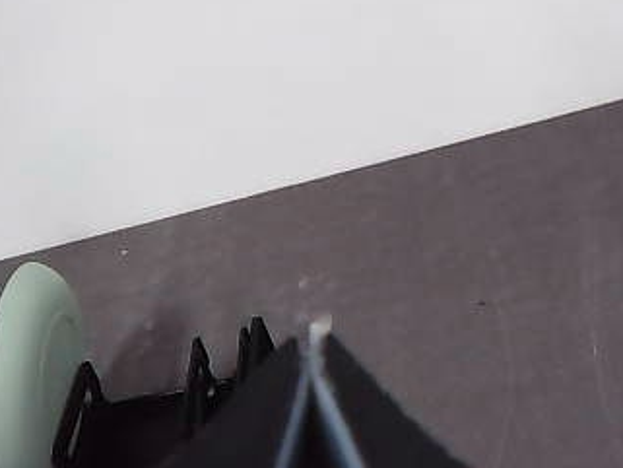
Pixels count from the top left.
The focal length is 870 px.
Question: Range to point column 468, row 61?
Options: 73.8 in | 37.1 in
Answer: 37.1 in

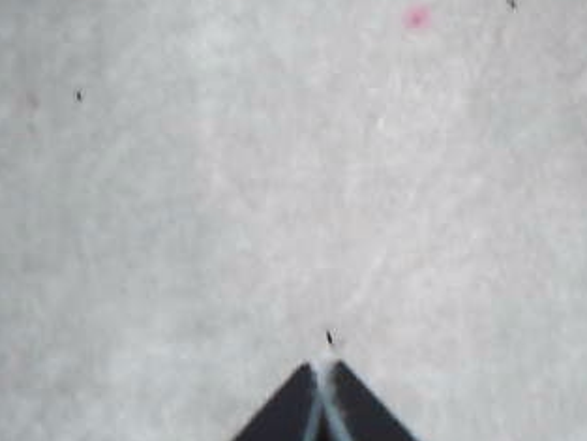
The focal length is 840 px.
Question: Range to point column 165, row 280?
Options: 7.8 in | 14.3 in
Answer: 14.3 in

